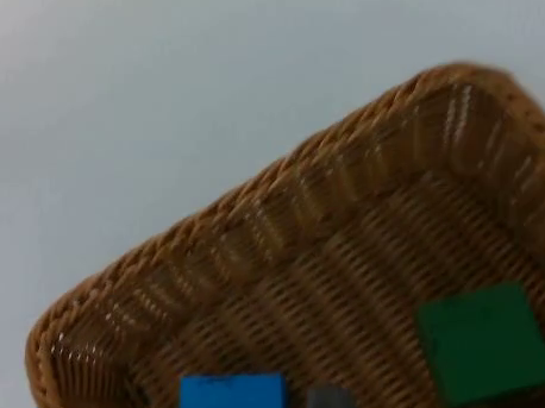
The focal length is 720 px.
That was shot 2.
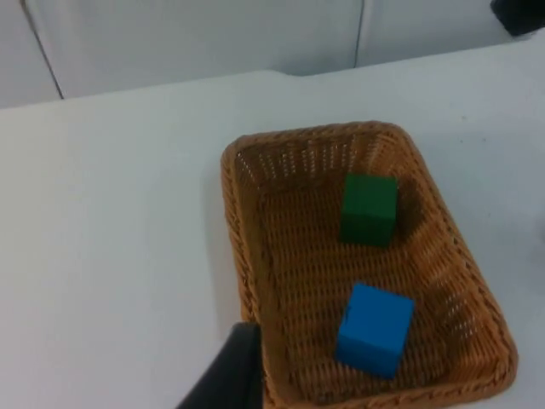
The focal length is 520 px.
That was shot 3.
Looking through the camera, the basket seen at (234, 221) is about 46.2 cm away.
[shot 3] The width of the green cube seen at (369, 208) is 4.9 cm.
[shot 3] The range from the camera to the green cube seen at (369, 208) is 47.5 cm.
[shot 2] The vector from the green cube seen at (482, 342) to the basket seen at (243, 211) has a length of 13.4 cm.
